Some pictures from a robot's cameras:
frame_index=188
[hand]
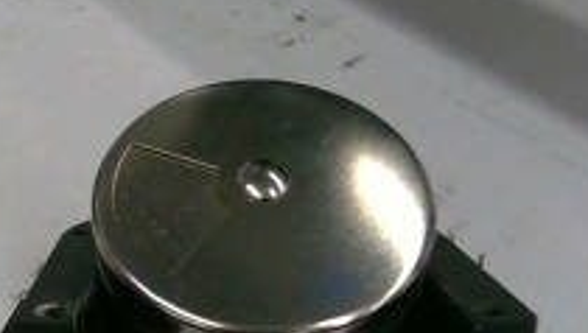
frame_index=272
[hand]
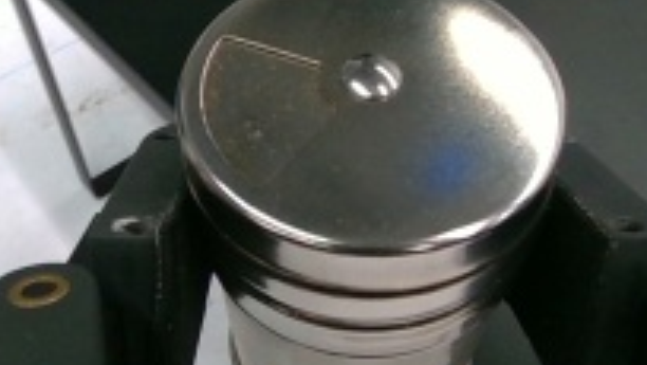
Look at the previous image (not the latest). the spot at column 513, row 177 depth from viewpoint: 19.0 cm
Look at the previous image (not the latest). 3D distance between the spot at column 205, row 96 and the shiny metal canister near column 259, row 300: 2.9 cm
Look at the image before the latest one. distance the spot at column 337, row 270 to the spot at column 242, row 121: 2.2 cm
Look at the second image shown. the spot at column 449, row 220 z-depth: 6.2 cm
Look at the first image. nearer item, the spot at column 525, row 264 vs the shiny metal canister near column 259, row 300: The shiny metal canister near column 259, row 300
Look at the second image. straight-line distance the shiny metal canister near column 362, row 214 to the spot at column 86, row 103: 38.9 cm
